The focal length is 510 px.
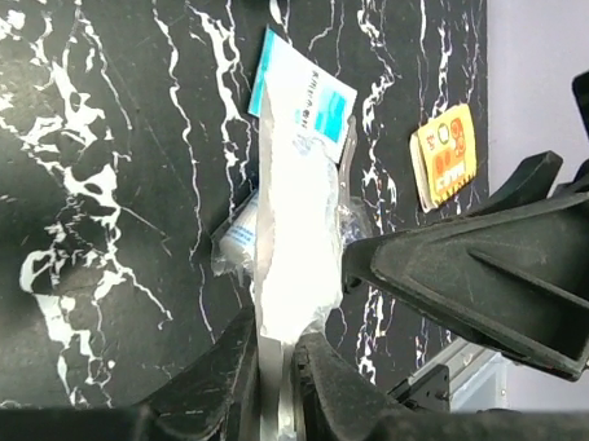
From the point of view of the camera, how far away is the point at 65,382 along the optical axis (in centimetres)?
24.8

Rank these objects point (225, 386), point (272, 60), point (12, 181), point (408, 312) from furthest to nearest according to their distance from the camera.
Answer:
point (408, 312)
point (272, 60)
point (12, 181)
point (225, 386)

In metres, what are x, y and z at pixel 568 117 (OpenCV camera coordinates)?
(0.314, -0.118, 0.593)

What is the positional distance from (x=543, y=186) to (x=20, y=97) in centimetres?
24.8

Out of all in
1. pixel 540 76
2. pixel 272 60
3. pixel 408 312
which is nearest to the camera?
pixel 272 60

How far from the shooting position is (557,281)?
0.619ft

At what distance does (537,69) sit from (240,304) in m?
0.476

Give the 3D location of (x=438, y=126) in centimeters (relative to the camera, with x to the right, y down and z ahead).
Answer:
(13.9, -9.1, 50.3)

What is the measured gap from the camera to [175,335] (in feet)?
0.973

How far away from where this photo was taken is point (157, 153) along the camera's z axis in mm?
282

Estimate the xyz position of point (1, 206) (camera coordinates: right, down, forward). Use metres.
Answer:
(-0.131, -0.006, 0.224)

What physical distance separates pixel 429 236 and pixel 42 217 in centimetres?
17.7

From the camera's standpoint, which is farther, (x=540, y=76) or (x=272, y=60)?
(x=540, y=76)

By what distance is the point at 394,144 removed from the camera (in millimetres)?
461

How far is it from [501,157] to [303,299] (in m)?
0.579

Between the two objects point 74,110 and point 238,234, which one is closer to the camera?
point 74,110

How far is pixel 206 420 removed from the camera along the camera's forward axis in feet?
0.223

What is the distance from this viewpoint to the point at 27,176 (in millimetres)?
232

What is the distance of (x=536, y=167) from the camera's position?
250 millimetres

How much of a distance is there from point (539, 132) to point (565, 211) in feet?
1.565

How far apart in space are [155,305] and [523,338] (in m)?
0.194

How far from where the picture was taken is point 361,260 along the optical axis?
0.710ft

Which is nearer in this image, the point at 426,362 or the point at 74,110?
the point at 74,110
